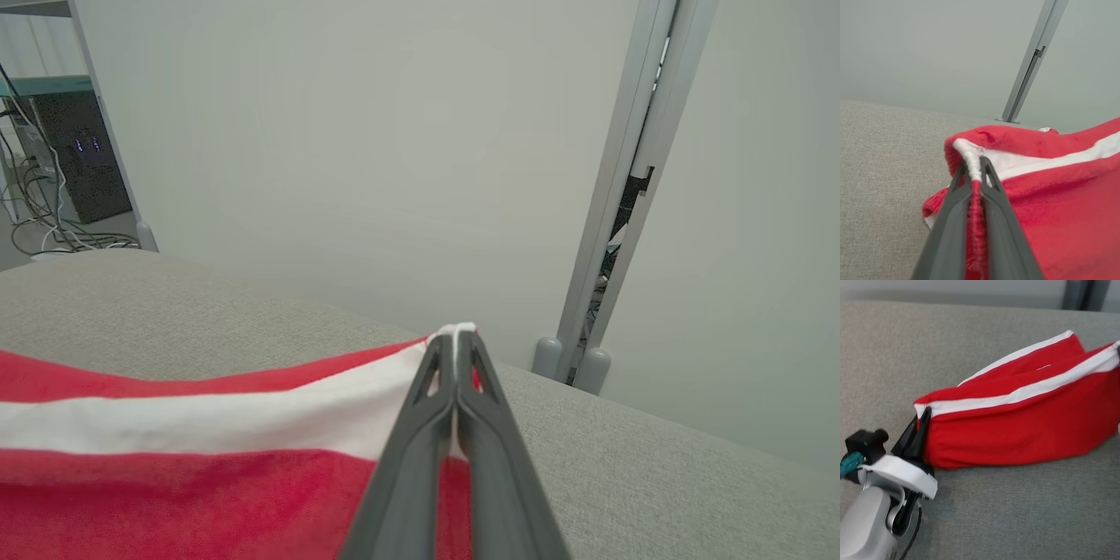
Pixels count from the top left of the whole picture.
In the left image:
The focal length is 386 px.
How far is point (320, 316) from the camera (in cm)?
39.5
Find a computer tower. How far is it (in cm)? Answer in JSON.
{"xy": [80, 156], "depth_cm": 127.6}
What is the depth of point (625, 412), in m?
0.305
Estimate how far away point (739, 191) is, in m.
0.423
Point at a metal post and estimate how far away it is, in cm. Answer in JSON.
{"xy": [608, 187], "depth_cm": 47.4}
